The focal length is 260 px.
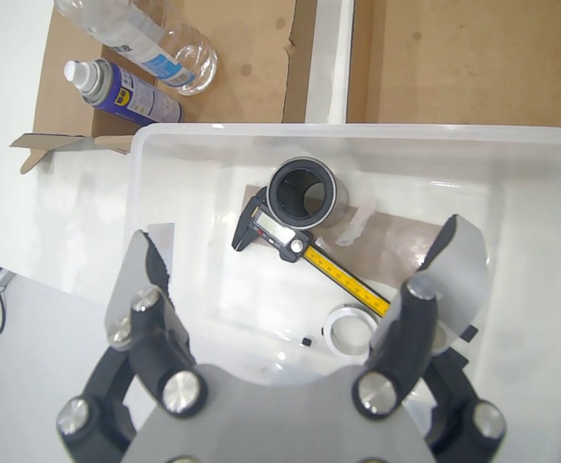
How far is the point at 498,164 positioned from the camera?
14.9 cm

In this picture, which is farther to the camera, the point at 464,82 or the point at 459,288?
the point at 464,82

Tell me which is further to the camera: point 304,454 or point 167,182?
point 167,182

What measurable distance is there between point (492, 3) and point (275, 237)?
272mm

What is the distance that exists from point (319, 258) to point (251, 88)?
191 millimetres

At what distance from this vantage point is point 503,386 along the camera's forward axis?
0.652 ft

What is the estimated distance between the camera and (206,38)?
0.831ft

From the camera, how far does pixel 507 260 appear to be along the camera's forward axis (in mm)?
194

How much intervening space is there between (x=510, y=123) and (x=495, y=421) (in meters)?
0.221

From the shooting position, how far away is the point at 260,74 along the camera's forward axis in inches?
10.16

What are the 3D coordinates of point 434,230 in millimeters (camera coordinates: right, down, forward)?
(130, 0, 211)

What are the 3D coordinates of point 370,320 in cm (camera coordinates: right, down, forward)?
(7.8, 7.6, 22.0)

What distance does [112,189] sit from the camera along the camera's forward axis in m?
0.344

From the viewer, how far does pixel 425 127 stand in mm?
127

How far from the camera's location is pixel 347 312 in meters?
0.225

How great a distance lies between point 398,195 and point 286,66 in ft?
0.553

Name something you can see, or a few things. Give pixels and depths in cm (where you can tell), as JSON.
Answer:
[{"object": "digital caliper", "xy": [296, 247], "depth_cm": 23.7}, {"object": "clear plastic bin", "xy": [370, 134]}, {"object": "black cylindrical sleeve", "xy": [303, 199]}, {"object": "small silver ring", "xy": [350, 330]}]

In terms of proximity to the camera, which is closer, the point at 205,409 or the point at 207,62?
the point at 205,409
